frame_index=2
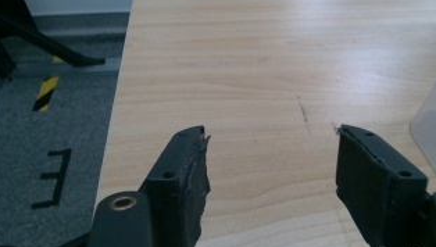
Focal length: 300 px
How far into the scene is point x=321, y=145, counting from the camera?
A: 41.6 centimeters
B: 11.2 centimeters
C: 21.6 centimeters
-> C
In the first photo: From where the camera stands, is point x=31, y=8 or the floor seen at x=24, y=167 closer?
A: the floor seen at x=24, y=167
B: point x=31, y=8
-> A
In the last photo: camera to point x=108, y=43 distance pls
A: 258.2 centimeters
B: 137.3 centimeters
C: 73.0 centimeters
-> B
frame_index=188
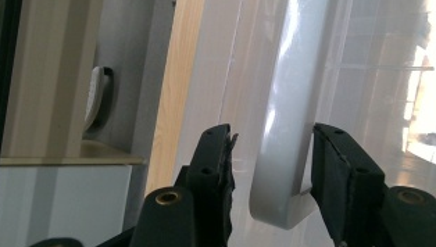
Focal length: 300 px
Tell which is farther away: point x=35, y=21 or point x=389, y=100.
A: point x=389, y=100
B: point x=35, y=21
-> B
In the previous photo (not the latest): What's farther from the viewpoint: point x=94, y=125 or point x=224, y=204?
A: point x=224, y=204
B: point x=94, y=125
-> B
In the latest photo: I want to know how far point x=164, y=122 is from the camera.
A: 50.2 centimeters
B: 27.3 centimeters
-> A
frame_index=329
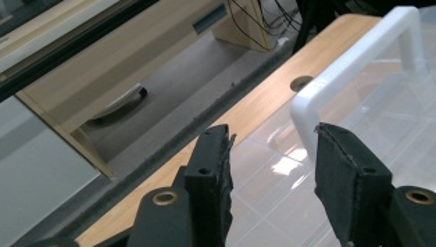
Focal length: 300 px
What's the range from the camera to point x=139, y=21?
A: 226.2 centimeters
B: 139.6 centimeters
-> B
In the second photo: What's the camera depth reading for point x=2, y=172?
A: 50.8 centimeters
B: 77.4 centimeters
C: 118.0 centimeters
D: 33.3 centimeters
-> C
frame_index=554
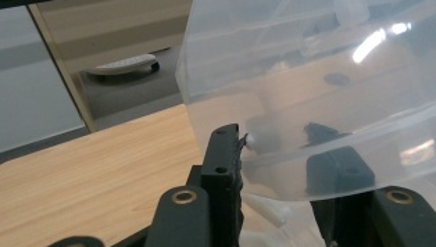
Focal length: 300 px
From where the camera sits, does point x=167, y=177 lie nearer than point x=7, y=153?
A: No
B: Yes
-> B
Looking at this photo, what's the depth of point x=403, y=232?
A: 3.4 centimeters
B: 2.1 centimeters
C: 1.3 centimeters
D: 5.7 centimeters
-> D
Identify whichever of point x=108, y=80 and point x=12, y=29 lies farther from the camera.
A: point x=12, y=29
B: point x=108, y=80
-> B
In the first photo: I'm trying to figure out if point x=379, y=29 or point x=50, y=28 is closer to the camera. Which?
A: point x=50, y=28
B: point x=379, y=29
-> B
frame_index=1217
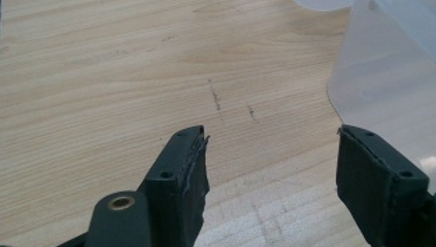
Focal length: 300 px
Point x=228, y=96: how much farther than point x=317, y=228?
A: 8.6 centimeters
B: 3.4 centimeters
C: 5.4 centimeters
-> C
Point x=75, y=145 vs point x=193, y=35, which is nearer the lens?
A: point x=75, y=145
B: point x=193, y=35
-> A
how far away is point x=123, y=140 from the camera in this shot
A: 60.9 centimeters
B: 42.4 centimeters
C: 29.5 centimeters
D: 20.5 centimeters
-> D
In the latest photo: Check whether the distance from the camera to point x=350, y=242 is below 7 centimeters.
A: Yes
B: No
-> B
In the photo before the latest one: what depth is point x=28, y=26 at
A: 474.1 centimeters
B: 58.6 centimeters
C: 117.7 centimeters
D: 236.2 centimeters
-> C
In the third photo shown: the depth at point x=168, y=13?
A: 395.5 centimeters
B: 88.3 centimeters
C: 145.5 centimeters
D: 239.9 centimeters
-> C
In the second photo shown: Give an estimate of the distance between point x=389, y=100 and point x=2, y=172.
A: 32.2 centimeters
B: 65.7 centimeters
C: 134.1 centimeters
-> C
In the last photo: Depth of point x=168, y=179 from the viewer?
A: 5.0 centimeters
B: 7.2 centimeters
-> B
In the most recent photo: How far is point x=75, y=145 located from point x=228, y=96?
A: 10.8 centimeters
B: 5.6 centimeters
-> A
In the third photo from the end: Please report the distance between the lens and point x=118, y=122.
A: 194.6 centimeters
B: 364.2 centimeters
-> A
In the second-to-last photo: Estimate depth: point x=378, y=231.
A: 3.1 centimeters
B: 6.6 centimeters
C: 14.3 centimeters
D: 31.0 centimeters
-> B
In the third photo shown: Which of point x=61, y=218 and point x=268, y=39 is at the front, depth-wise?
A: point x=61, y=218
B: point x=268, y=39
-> A
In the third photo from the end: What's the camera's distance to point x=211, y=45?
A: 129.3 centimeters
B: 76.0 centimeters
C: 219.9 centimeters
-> C
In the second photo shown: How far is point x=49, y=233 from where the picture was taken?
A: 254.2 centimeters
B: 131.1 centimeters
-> B
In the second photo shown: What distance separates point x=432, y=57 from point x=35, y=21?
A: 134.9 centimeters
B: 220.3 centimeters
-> A
